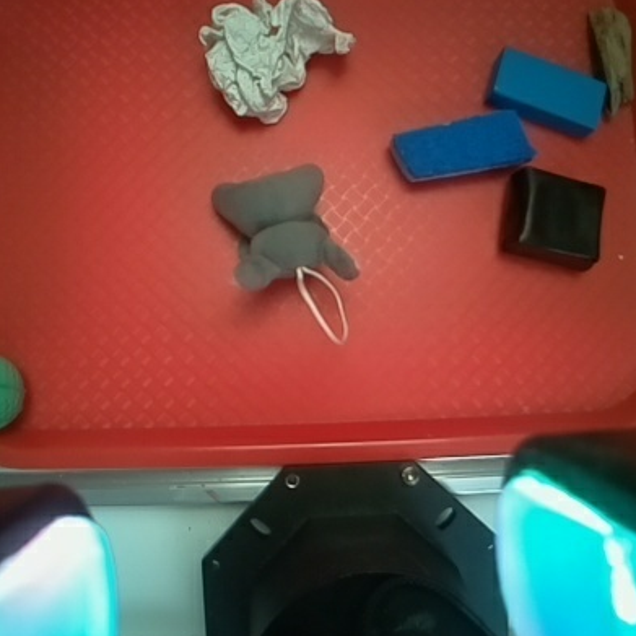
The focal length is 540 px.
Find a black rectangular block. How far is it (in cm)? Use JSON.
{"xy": [552, 215], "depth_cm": 26.3}
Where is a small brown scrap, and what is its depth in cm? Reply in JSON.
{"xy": [609, 49], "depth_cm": 27.8}
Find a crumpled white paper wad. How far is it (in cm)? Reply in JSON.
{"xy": [267, 52], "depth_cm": 27.5}
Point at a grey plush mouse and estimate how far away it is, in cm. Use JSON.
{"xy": [280, 225], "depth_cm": 25.3}
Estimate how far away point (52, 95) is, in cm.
28.1
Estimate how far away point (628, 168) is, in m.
0.285
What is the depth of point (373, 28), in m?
0.285
